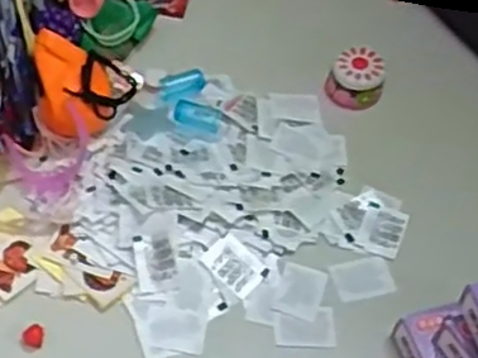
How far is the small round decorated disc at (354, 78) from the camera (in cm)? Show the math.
Edges: (354, 46), (354, 110)
Real span: about 4.0 cm
Span in the image = 110 - 46 = 64 px
Focal length: about 810 px
Depth = focal length * real span / span in the image = 810 * 4.0 / 64 = 50.6 cm
